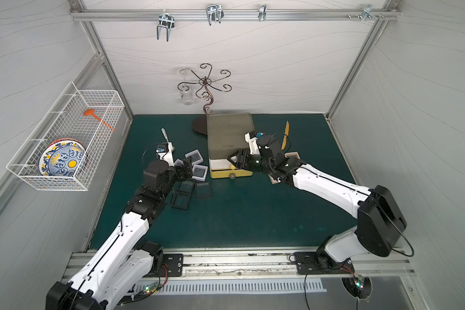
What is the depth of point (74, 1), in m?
0.771
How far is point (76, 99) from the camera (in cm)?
76.5
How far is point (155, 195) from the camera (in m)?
0.593
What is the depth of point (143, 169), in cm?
57.5
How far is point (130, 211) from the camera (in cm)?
54.3
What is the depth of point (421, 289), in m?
0.716
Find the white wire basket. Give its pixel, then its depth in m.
(68, 150), 0.636 m
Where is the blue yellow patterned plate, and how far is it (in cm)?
(66, 157), 63.9 cm
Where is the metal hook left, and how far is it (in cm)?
(167, 21), 80.1 cm
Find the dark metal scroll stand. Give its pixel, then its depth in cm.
(203, 92), 86.0 cm
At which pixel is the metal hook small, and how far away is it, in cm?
(262, 15), 79.3 cm
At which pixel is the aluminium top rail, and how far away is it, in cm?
(77, 15), 78.7 cm
